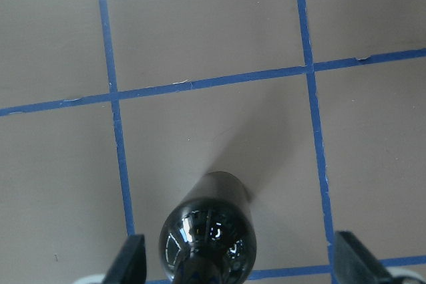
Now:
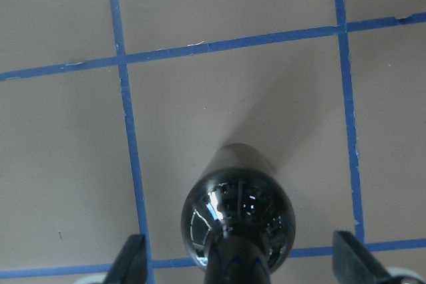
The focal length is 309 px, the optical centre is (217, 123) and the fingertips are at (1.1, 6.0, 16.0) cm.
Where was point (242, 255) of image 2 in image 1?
[201, 273]
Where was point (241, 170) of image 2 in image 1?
[211, 200]
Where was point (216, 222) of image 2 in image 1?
[185, 244]
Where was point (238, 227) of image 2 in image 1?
[203, 249]
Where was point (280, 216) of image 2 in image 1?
[242, 240]
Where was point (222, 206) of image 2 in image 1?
[192, 230]
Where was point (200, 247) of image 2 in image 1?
[173, 268]
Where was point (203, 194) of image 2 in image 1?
[178, 220]
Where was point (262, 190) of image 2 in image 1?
[228, 217]
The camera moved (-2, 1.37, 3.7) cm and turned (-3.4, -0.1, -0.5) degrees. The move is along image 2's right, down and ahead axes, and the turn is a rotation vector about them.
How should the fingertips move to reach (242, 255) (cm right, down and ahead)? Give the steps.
Match in image 1: (201, 273)
Lens distortion: small
Without the rotation = (201, 273) rotated by (3.4, 0.1, 0.5) degrees = (201, 251)
Parallax in x = 201 − 242 = -41 px
Pixels from centre = 201 − 217 = -16 px
Depth = (focal length × move right − pixels from centre × move ahead) / parallax = (309 × (-2) − (-16) × 3.7) / (-41) = (-618 − (-59.2)) / (-41) = -558.8 / (-41) = 13.6 cm
Right of the camera = (x − centre x) × depth / focal length = (242 − 217) × 13.6 / 309 = 1.1 cm
Down from the camera = (y − centre y) × depth / focal length = (255 − 123) × 13.6 / 309 = 5.8 cm
From the fingertips = (right, down, depth) − fingertips = (1.1, 5.8, 13.6) − (1.1, 6.0, 16.0) = (0.0, -0.2, -2.4) cm
Between the fingers? yes
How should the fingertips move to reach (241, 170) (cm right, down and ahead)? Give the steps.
Match in image 1: (211, 200)
Lens distortion: small
Without the rotation = (211, 200) rotated by (3.4, 0.1, 0.5) degrees = (211, 181)
Parallax in x = 211 − 241 = -30 px
Pixels from centre = 211 − 217 = -6 px
Depth = (focal length × move right − pixels from centre × move ahead) / parallax = (309 × (-2) − (-6) × 3.7) / (-30) = (-618 − (-22.2)) / (-30) = -595.8 / (-30) = 19.9 cm
Right of the camera = (x − centre x) × depth / focal length = (241 − 217) × 19.9 / 309 = 1.5 cm
Down from the camera = (y − centre y) × depth / focal length = (170 − 123) × 19.9 / 309 = 3.0 cm
From the fingertips = (right, down, depth) − fingertips = (1.5, 3.0, 19.9) − (1.1, 6.0, 16.0) = (0.4, -3.0, 3.9) cm
Between the fingers? no
